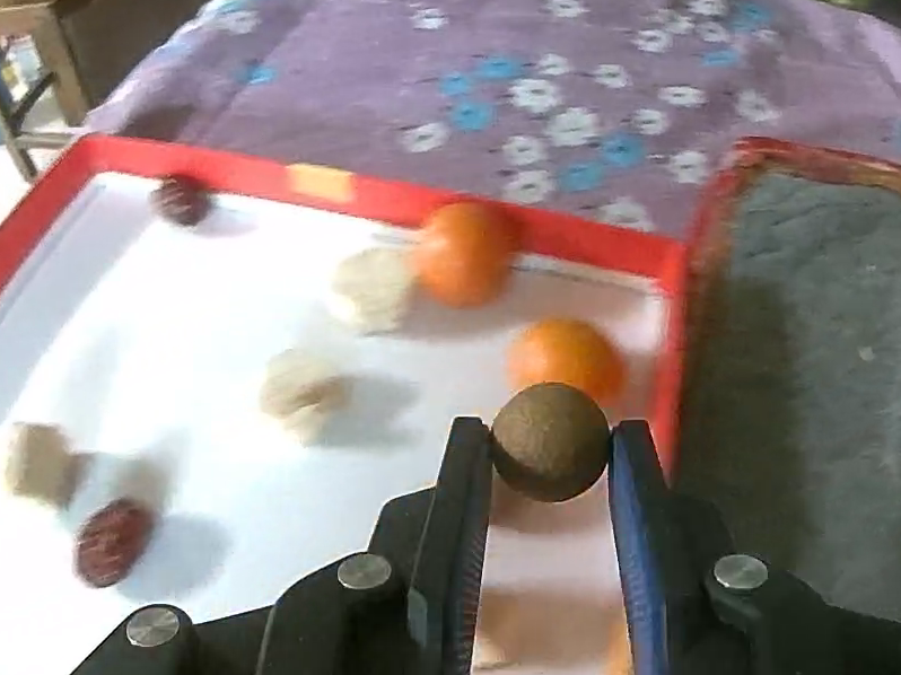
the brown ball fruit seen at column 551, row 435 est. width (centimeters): 2.0
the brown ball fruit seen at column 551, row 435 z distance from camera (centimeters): 11.5
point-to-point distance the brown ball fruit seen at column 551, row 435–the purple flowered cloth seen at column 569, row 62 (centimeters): 27.2
